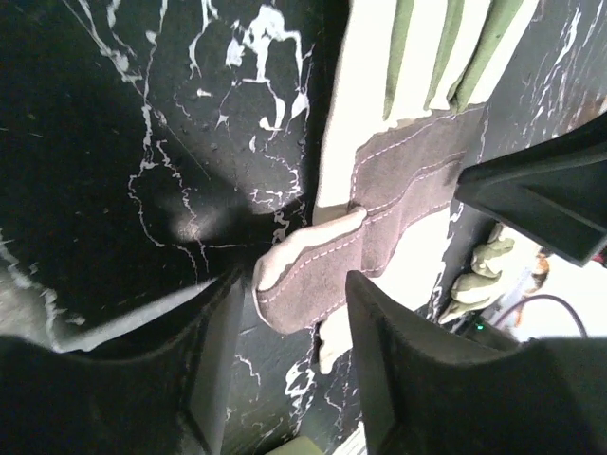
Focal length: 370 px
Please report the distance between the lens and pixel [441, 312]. I'd estimate 40.8 centimetres.
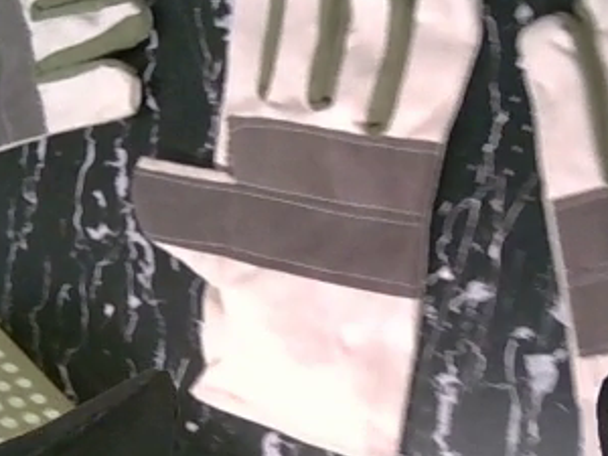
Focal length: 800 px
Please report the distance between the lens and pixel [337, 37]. I'd estimate 40.6 centimetres.
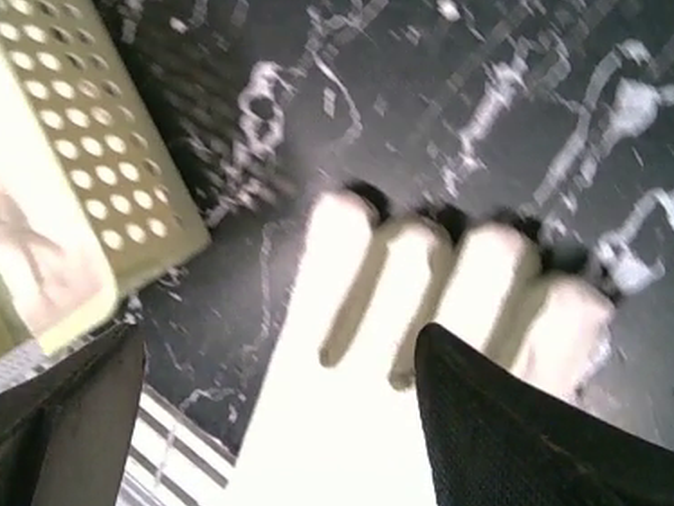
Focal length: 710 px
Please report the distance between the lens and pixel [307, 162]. I'd estimate 32.8 centimetres.
